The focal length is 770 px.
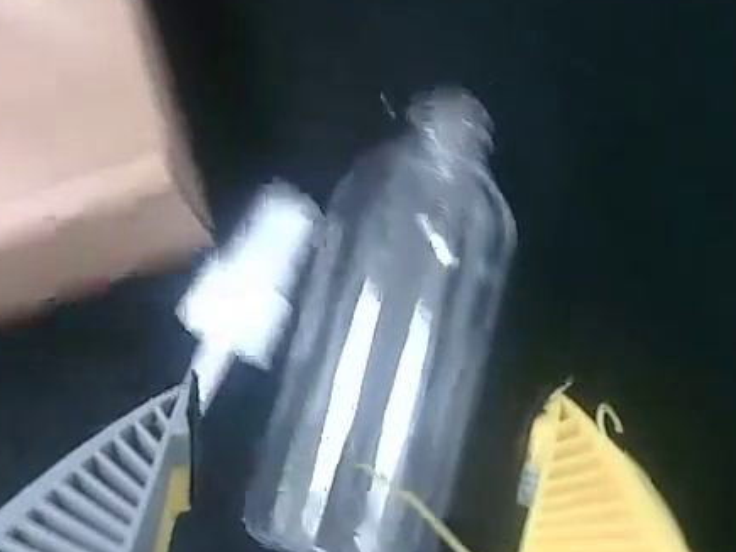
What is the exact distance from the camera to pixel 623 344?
0.204 meters

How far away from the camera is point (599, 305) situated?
207mm

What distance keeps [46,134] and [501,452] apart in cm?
15.8

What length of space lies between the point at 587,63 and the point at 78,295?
159mm

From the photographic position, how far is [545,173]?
0.216m

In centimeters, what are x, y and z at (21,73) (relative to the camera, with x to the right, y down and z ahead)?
(-10.6, -6.2, 22.8)

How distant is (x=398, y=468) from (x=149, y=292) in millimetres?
85

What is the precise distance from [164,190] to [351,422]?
7.6cm

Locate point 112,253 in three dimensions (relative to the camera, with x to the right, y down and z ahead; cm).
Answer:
(-6.9, -0.6, 20.3)

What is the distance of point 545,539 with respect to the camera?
97 millimetres

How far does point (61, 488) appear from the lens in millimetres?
98

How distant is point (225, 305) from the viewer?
0.213 metres

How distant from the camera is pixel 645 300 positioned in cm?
20.6

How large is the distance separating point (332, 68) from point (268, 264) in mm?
62

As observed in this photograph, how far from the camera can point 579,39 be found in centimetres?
22.6

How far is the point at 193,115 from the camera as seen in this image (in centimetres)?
22.7

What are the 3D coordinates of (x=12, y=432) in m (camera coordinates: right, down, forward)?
(-0.099, 0.044, 0.206)

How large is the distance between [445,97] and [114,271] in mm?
107
